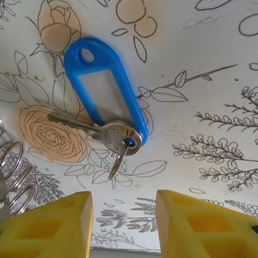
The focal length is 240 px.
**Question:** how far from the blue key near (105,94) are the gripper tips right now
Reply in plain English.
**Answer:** The distance separating the blue key near (105,94) from the fingertips is 4.3 cm.

